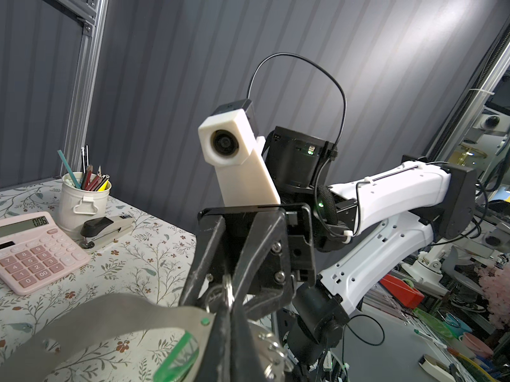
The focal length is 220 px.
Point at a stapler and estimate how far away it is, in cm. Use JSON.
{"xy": [102, 229], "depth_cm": 46.3}
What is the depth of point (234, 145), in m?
0.157
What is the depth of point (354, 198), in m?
0.306
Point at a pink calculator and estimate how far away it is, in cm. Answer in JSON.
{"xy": [23, 247], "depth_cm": 37.9}
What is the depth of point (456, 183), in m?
0.323
